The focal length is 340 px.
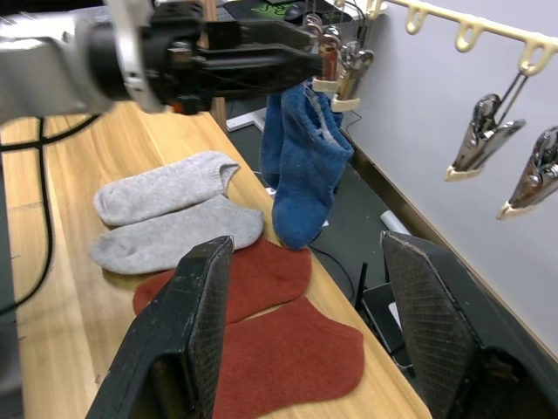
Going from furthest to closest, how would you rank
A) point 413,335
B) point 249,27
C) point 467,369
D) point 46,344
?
point 46,344 → point 249,27 → point 413,335 → point 467,369

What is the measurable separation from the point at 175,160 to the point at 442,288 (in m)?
0.443

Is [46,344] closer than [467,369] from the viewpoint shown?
No

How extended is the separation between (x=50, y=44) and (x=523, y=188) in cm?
26.1

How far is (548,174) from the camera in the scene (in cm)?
14.2

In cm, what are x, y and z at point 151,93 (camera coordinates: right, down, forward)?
(-8.0, -7.0, 21.0)

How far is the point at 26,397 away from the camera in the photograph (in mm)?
277

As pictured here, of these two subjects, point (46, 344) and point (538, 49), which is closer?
point (538, 49)

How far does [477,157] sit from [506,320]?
0.136m

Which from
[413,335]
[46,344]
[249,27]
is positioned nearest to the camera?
[413,335]

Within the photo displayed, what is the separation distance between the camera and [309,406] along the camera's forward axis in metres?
0.280

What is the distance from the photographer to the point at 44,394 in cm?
27.8

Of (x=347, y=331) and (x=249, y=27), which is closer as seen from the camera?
(x=249, y=27)

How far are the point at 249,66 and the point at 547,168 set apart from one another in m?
0.156

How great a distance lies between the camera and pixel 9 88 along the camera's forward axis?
203 mm

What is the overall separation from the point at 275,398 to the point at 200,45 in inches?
10.62

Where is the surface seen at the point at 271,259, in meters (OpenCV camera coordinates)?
(-0.009, 0.057, 0.363)

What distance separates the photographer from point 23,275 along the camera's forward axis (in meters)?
0.344

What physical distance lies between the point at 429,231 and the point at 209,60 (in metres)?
1.126

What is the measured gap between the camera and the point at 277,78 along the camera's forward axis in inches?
7.95

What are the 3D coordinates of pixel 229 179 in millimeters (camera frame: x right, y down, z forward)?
(-65, -35, 445)

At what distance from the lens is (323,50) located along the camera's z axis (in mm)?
231

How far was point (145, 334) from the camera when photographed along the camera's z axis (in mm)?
62
